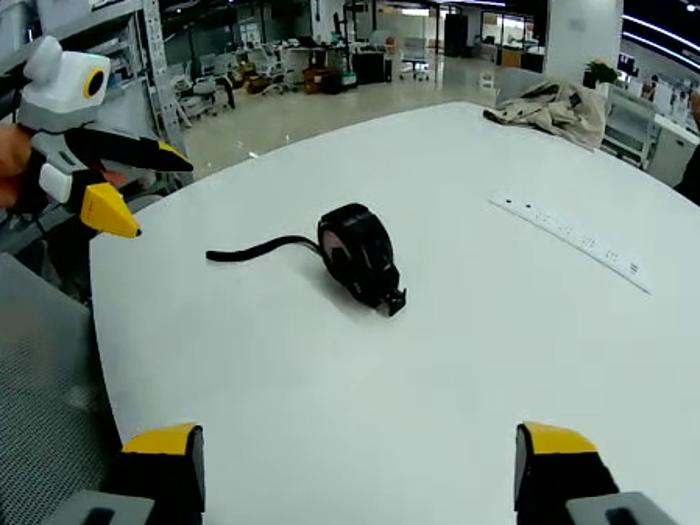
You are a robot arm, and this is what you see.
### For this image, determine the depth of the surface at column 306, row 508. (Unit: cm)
approximately 18.7 cm

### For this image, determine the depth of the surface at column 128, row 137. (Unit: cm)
approximately 24.6 cm

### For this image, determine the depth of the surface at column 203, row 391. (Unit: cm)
approximately 26.5 cm

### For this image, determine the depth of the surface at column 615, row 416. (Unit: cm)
approximately 20.6 cm

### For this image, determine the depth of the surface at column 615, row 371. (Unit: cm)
approximately 24.2 cm

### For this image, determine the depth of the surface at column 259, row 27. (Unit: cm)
approximately 469.9 cm

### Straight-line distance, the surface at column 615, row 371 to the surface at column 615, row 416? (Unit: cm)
approximately 5.4 cm

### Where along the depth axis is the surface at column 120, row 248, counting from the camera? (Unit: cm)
approximately 45.3 cm

